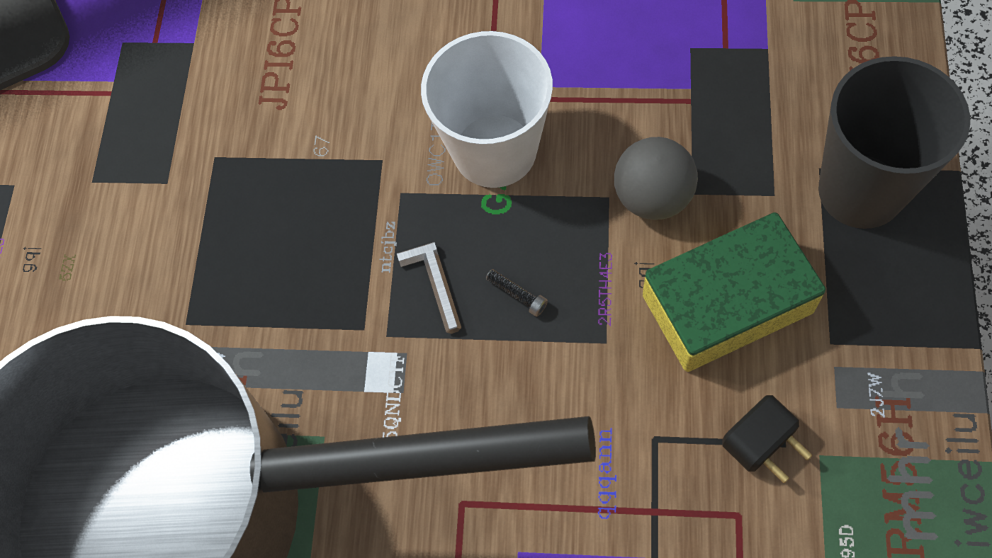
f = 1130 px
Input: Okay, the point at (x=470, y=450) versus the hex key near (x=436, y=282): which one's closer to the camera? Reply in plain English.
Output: It's the point at (x=470, y=450).
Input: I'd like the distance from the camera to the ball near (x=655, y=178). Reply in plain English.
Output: The camera is 0.667m from the ball near (x=655, y=178).
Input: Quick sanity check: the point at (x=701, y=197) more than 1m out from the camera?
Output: no
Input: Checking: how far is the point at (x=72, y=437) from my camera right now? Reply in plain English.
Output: The depth is 0.673m.
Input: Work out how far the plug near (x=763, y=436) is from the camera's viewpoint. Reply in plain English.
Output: The plug near (x=763, y=436) sits about 0.630m away.
